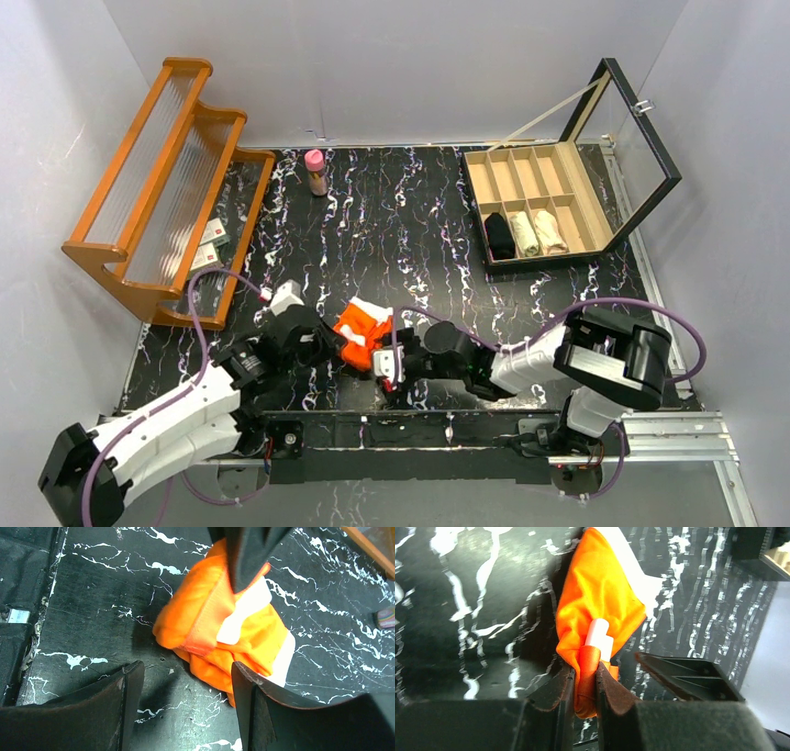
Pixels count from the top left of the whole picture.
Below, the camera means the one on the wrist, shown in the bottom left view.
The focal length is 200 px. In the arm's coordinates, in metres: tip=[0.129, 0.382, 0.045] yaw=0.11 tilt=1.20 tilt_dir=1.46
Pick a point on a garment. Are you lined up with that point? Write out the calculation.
Garment: pixel (219, 625)
Where the gripper would land, going straight down: (170, 670)
Offset right in the image ≈ 0.012 m
Offset up in the image ≈ 0.025 m
Image right, in the arm's axes = (cos(yaw), sin(yaw)) = (cos(0.11), sin(0.11)) = (0.994, 0.110)
Image up, in the arm's axes = (-sin(yaw), cos(yaw)) = (-0.110, 0.994)
Move = offset right · image right + offset up · image up = 0.012 · (0.994, 0.110) + 0.025 · (-0.110, 0.994) = (0.009, 0.026) m
New position = tip + move = (0.129, 0.382) + (0.009, 0.026) = (0.138, 0.408) m
Distance to move = √(0.009² + 0.026²) = 0.028 m
Lined up (within 0.02 m)? 0.028 ≥ 0.02, so no
